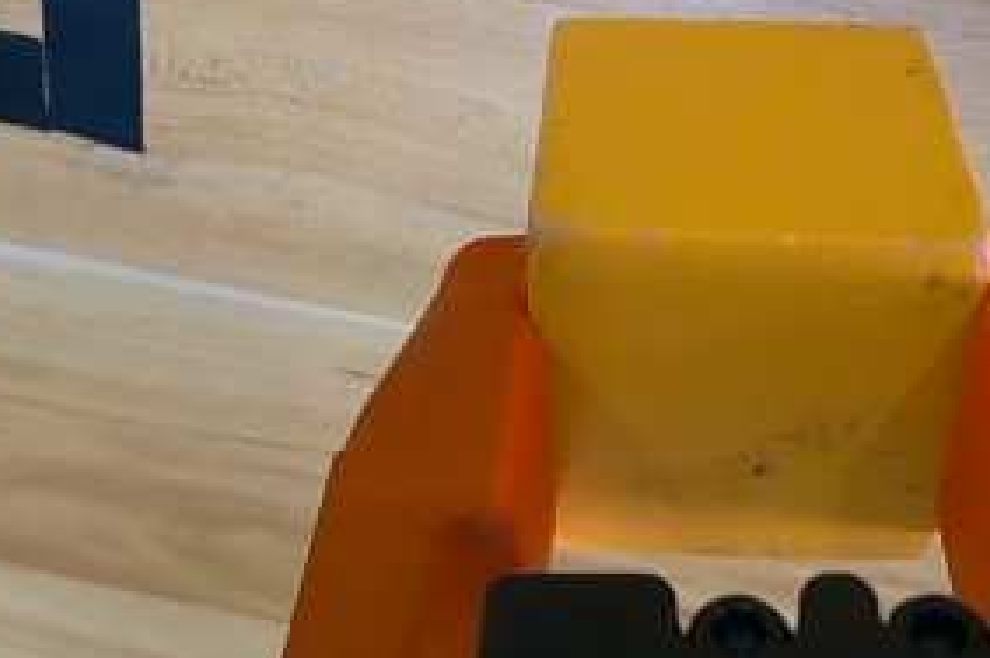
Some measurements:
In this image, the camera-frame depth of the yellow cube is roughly five inches.
